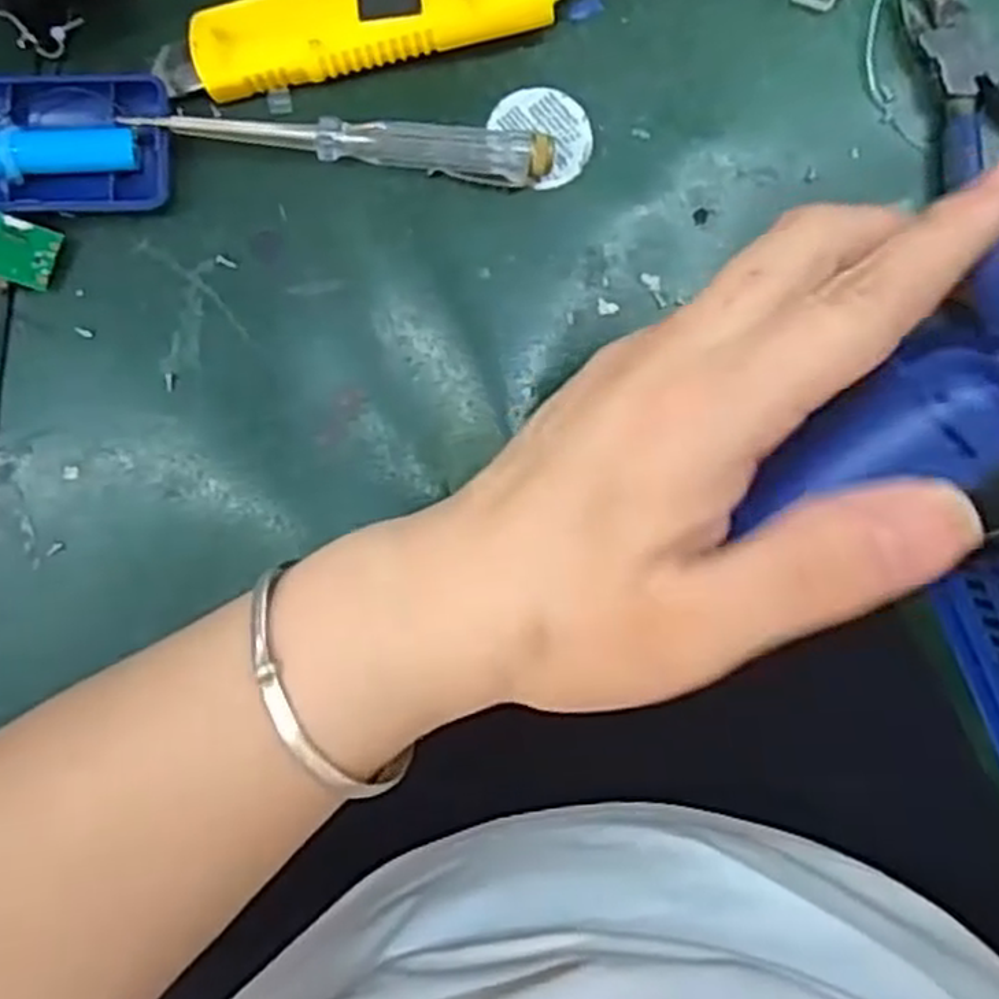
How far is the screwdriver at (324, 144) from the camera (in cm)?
31.7
